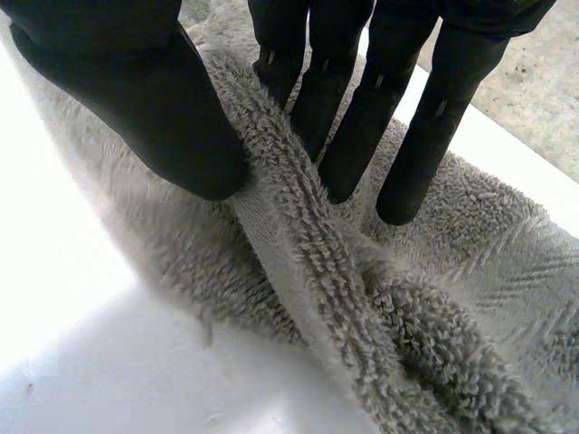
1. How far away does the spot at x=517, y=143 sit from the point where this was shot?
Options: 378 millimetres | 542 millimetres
542 millimetres
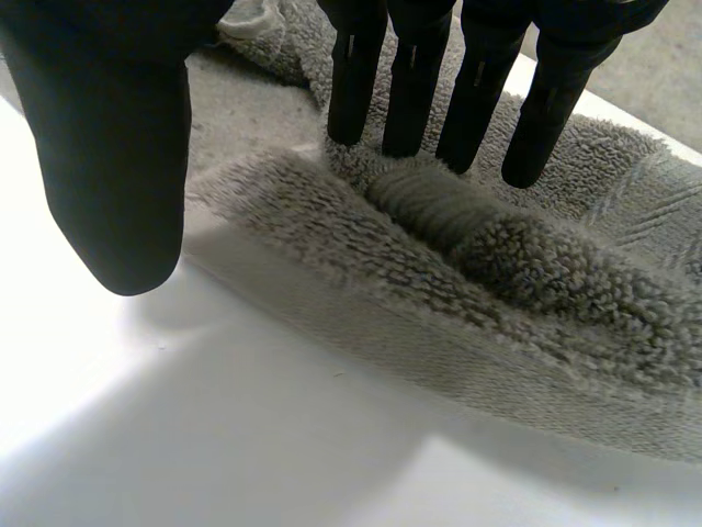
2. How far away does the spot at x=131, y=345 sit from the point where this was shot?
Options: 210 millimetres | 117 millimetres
210 millimetres
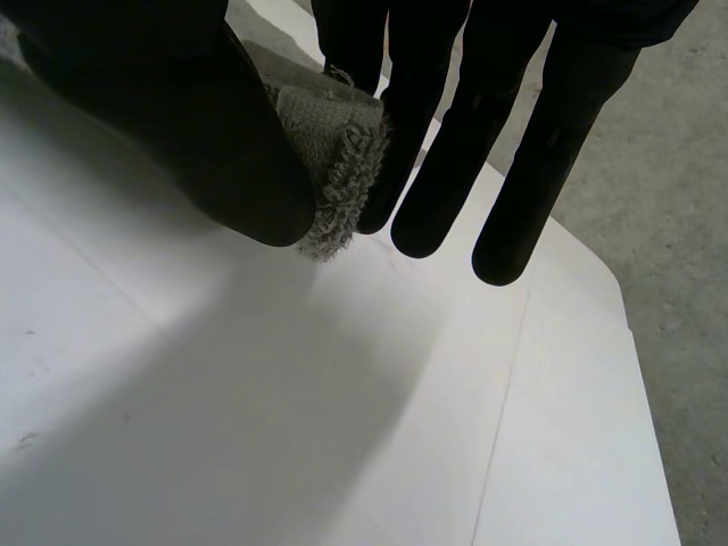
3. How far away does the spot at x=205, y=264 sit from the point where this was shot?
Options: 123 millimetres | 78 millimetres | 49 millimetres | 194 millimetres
194 millimetres
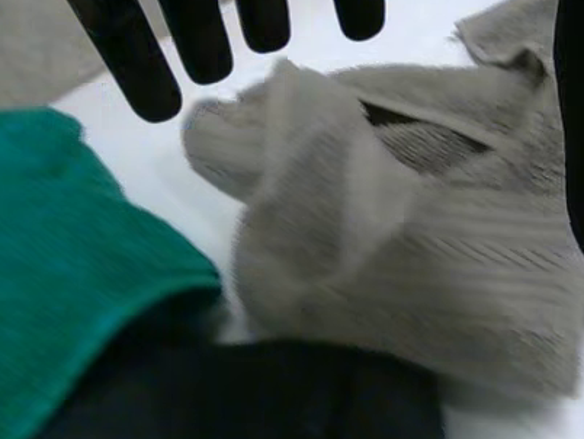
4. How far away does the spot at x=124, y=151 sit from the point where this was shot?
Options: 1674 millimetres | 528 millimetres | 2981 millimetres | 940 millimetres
528 millimetres
